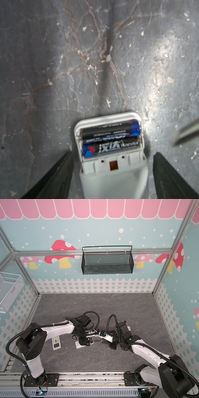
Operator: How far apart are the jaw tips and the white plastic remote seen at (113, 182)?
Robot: 15 mm.
